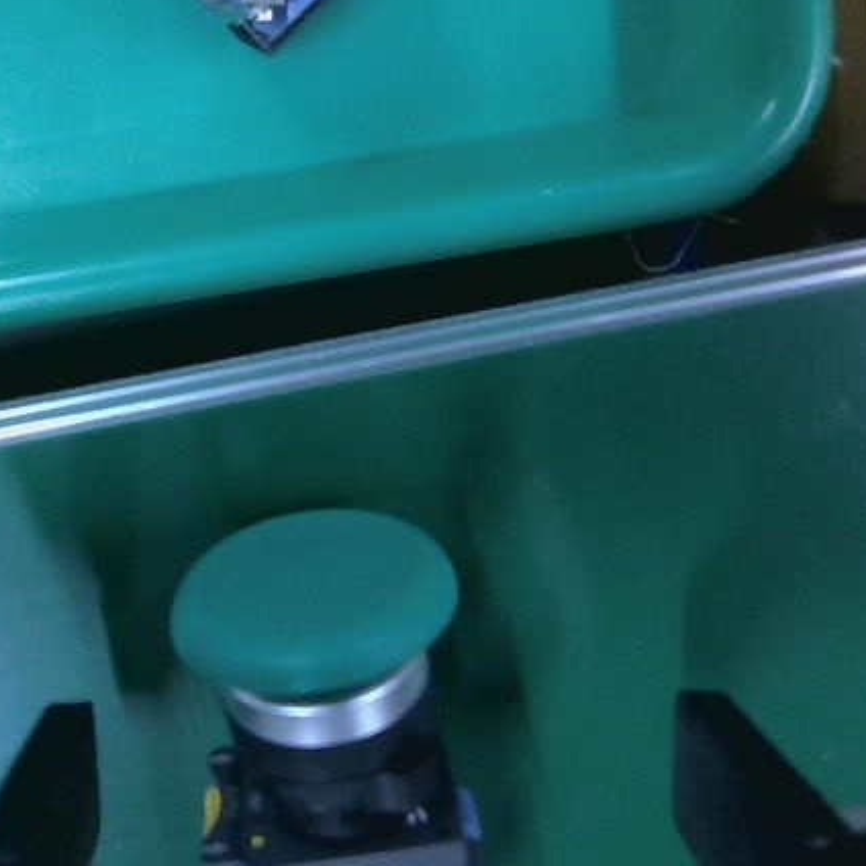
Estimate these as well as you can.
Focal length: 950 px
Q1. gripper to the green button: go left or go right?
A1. left

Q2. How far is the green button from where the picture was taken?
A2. 13.1 cm

